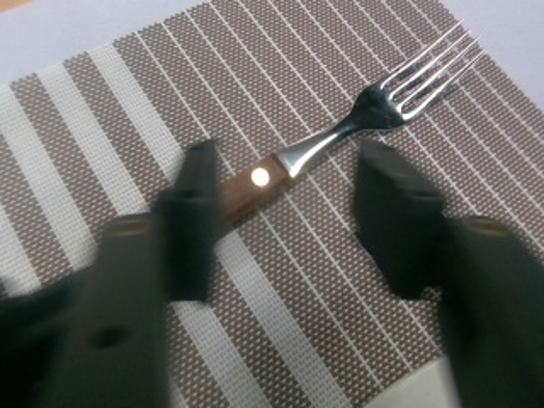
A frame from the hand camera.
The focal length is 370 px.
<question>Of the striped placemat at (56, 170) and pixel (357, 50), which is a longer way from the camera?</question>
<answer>pixel (357, 50)</answer>
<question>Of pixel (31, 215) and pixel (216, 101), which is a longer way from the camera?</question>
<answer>pixel (216, 101)</answer>
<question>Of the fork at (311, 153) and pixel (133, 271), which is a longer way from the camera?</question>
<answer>fork at (311, 153)</answer>
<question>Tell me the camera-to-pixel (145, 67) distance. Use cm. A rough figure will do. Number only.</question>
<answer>16</answer>
